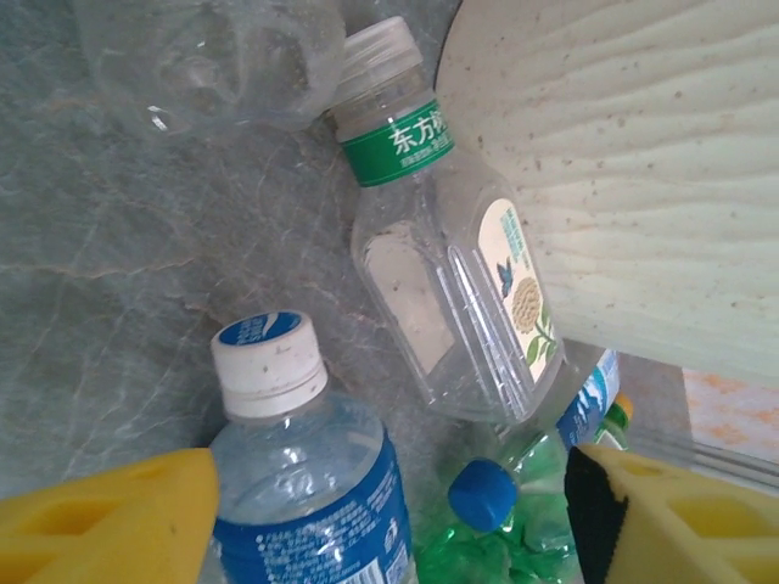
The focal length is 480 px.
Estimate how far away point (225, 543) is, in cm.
13.2
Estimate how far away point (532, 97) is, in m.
0.19
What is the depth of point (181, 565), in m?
0.08
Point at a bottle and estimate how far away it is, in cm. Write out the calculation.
Pixel: (442, 256)
Edge pixels: (371, 27), (495, 421)
Apparent size = sqrt((495 - 371)**2 + (421 - 27)**2) = 413 px
Real size ~ 15.8 cm
Depth = focal length * real size / apparent size = 480 * 15.8 / 413 = 18.4 cm
